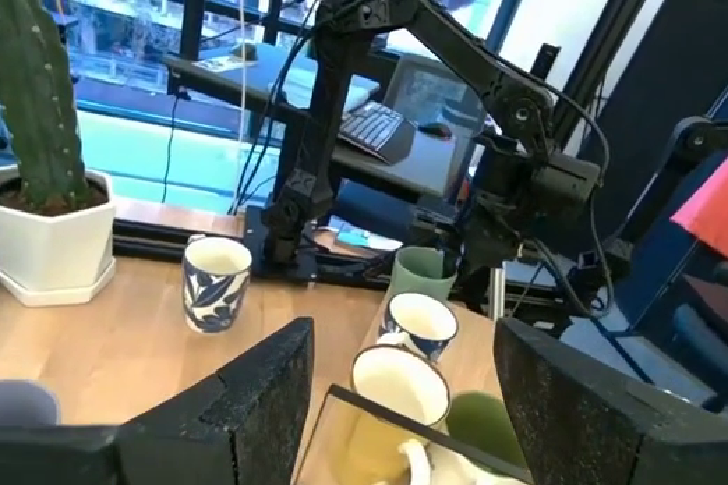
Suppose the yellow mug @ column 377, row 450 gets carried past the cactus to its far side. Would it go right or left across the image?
left
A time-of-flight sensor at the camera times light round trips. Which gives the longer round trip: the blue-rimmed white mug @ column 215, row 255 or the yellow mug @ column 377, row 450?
the blue-rimmed white mug
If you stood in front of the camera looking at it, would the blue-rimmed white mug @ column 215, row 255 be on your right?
yes
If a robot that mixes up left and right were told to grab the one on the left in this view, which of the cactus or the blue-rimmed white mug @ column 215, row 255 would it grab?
the blue-rimmed white mug
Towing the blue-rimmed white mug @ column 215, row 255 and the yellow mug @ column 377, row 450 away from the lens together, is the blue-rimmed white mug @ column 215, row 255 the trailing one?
no
